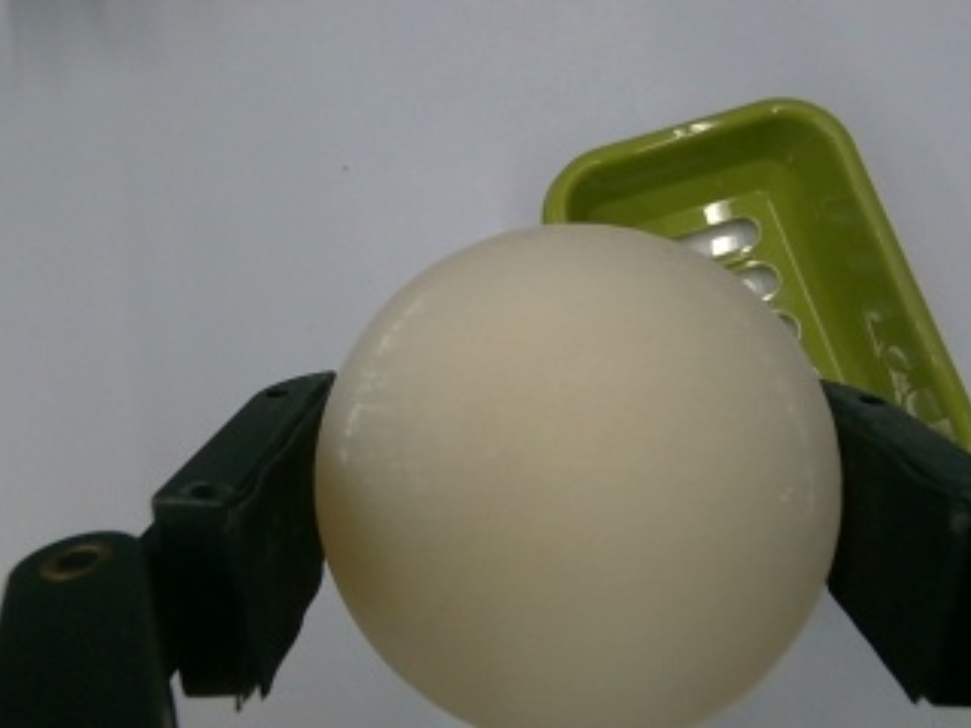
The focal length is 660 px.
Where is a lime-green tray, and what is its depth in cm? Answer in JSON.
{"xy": [744, 183], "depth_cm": 21.2}
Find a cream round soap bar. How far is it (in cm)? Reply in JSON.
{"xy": [581, 489], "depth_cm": 7.5}
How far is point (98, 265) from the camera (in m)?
0.245
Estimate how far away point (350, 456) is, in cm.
8.0
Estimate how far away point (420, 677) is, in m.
0.079
